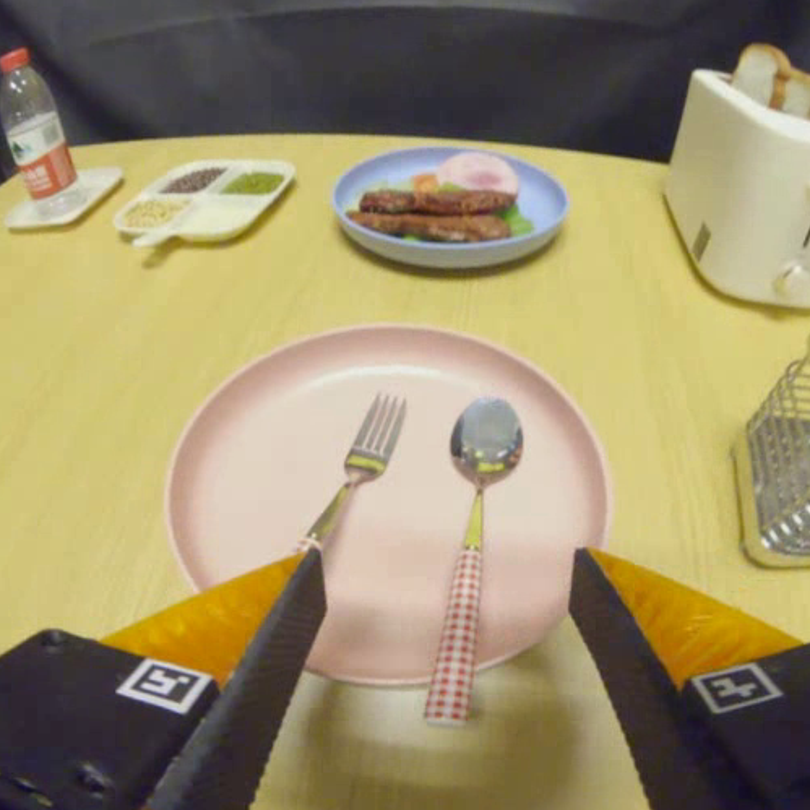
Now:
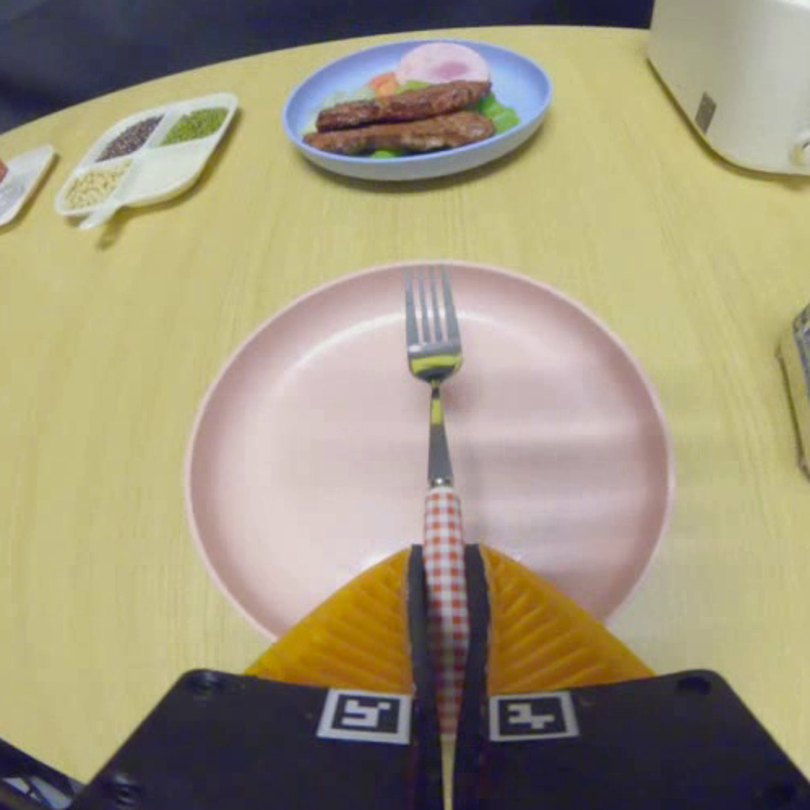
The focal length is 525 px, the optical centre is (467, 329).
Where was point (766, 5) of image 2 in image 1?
[765, 136]
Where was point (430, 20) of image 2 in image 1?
[478, 132]
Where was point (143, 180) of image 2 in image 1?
[197, 219]
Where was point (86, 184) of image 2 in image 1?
[146, 209]
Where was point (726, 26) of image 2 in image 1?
[728, 156]
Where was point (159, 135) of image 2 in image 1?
[220, 184]
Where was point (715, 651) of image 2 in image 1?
hidden
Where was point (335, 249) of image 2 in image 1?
[352, 311]
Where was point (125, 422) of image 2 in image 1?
[125, 413]
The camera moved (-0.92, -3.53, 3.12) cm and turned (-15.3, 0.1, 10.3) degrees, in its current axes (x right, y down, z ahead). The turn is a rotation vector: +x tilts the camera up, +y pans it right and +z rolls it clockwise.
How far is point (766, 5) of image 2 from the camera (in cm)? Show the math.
Match in image 1: (765, 136)
Lens distortion: too large to triangulate
Depth ≈ 20.5 cm
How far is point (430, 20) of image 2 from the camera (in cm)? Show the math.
Match in image 1: (478, 132)
Lens distortion: too large to triangulate
Depth ≈ 55.8 cm
